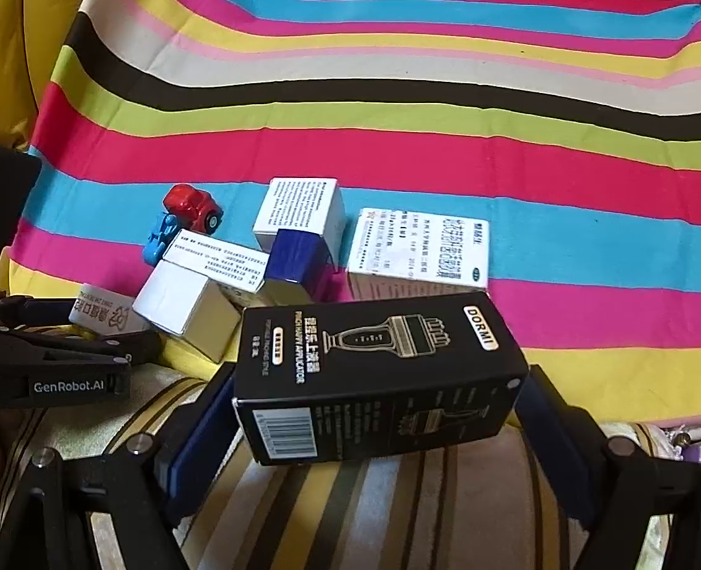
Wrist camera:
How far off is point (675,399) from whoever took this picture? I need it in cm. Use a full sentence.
From the viewpoint of this photo, point (675,399) is 15.0 cm away.
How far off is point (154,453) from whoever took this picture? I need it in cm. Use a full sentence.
From the viewpoint of this photo, point (154,453) is 7.2 cm away.
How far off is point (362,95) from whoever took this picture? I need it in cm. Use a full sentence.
From the viewpoint of this photo, point (362,95) is 30.9 cm away.
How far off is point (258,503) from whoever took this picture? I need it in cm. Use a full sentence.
From the viewpoint of this photo, point (258,503) is 11.4 cm away.
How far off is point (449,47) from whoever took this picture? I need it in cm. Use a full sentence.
From the viewpoint of this photo, point (449,47) is 34.9 cm away.
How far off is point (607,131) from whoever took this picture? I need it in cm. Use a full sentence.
From the viewpoint of this photo, point (607,131) is 25.8 cm away.
